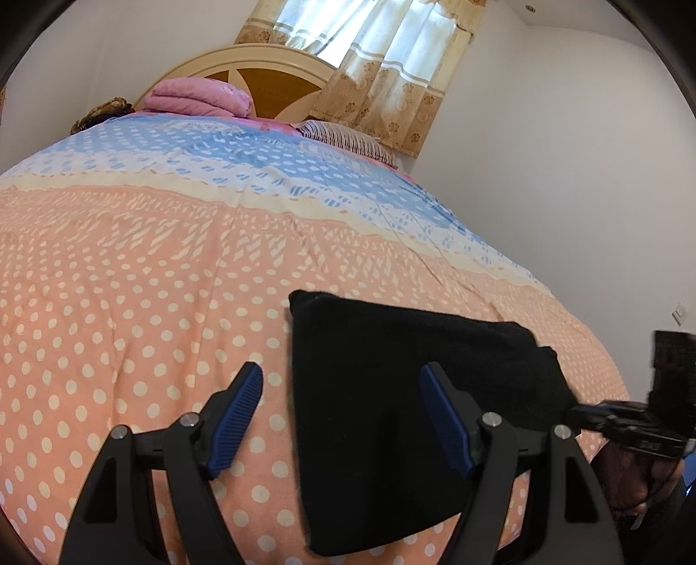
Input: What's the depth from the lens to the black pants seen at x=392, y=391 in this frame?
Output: 5.9 inches
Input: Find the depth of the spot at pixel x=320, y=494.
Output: 4.0 inches
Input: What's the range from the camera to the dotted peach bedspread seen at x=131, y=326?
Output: 5.3 inches
